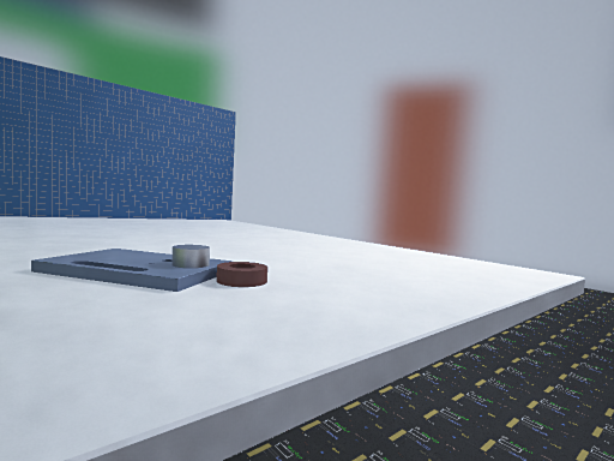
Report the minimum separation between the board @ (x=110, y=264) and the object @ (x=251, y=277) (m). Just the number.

0.006

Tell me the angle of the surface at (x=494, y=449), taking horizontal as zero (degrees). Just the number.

0

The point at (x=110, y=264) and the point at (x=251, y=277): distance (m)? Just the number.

0.171

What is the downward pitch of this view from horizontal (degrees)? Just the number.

5

